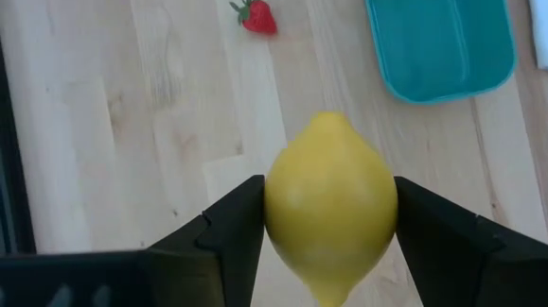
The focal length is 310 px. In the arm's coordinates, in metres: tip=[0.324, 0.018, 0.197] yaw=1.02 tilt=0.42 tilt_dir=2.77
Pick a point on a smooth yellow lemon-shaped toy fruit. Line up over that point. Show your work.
Smooth yellow lemon-shaped toy fruit: at (331, 195)
Going straight down, the gripper lands at: (333, 193)
Error right in the image ≈ 0.000 m
Error up in the image ≈ 0.002 m
Image right, in the arm's axes = (cos(yaw), sin(yaw)) = (cos(1.02), sin(1.02)) = (0.523, 0.852)
Image up, in the arm's axes = (-sin(yaw), cos(yaw)) = (-0.852, 0.523)
Move = error right × image right + error up × image up = 0.000 × (0.523, 0.852) + 0.002 × (-0.852, 0.523) = (-0.002, 0.001) m
New position = tip + move = (0.324, 0.018) + (-0.002, 0.001) = (0.322, 0.019) m
Distance to move = √((-0.002)² + 0.001²) = 0.002 m
Lined up before moving (within 0.02 m)? 0.002 < 0.02, so yes
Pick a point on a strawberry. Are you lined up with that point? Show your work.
Strawberry: at (256, 18)
Going straight down, the gripper lands at: (333, 193)
Error right in the image ≈ -0.072 m
Error up in the image ≈ 0.149 m
Image right, in the arm's axes = (cos(yaw), sin(yaw)) = (cos(1.02), sin(1.02)) = (0.523, 0.852)
Image up, in the arm's axes = (-sin(yaw), cos(yaw)) = (-0.852, 0.523)
Move = error right × image right + error up × image up = -0.072 × (0.523, 0.852) + 0.149 × (-0.852, 0.523) = (-0.165, 0.017) m
New position = tip + move = (0.324, 0.018) + (-0.165, 0.017) = (0.159, 0.035) m
Distance to move = √((-0.165)² + 0.017²) = 0.166 m
Lined up (within 0.02 m)? 0.166 ≥ 0.02, so no
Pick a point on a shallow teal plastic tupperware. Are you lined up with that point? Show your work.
Shallow teal plastic tupperware: at (436, 6)
Going straight down, the gripper lands at: (333, 193)
Error right in the image ≈ 0.105 m
Error up in the image ≈ 0.163 m
Image right, in the arm's axes = (cos(yaw), sin(yaw)) = (cos(1.02), sin(1.02)) = (0.523, 0.852)
Image up, in the arm's axes = (-sin(yaw), cos(yaw)) = (-0.852, 0.523)
Move = error right × image right + error up × image up = 0.105 × (0.523, 0.852) + 0.163 × (-0.852, 0.523) = (-0.084, 0.175) m
New position = tip + move = (0.324, 0.018) + (-0.084, 0.175) = (0.240, 0.193) m
Distance to move = √((-0.084)² + 0.175²) = 0.194 m
Lined up (within 0.02 m)? 0.194 ≥ 0.02, so no
